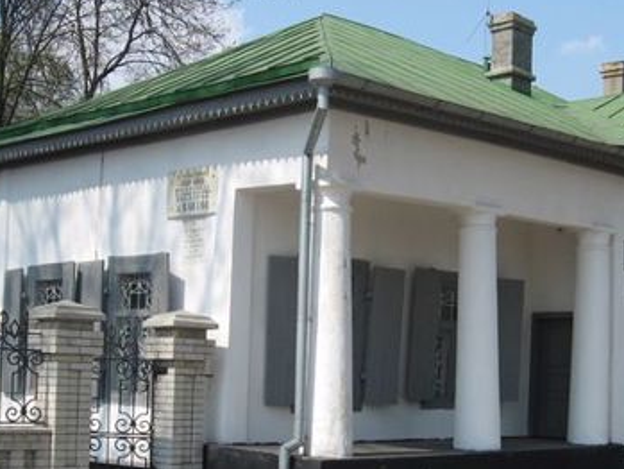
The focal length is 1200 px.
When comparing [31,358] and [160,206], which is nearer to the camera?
[31,358]

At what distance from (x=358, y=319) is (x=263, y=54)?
3415 mm

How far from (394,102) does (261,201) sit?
1934mm

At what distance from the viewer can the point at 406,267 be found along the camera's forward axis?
14.6 metres

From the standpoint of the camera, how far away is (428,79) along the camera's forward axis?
13.9m

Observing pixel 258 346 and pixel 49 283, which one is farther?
pixel 49 283

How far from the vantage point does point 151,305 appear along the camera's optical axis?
13.7 meters

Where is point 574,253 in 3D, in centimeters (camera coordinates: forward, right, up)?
(1622, 358, -26)

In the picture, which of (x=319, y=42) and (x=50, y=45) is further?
(x=50, y=45)

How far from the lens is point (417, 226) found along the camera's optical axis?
14767 millimetres

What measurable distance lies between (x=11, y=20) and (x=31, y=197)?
21.2ft

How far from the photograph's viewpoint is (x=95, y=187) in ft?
48.1

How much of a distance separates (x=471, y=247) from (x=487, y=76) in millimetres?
4593

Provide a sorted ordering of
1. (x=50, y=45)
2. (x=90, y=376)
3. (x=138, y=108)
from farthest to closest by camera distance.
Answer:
(x=50, y=45)
(x=138, y=108)
(x=90, y=376)

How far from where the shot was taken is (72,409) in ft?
36.1

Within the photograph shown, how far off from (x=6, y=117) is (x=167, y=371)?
64.9ft

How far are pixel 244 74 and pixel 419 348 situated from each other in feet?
12.8

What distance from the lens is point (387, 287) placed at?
14.1 m

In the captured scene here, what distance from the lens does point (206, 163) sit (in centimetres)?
1311

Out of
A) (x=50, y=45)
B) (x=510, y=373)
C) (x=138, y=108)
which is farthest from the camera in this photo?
(x=50, y=45)

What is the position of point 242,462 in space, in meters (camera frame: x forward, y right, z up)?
(11.83, -0.68, -2.23)

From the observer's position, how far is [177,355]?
12068mm

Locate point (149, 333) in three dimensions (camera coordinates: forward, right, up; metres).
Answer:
(12.41, -1.65, -1.01)
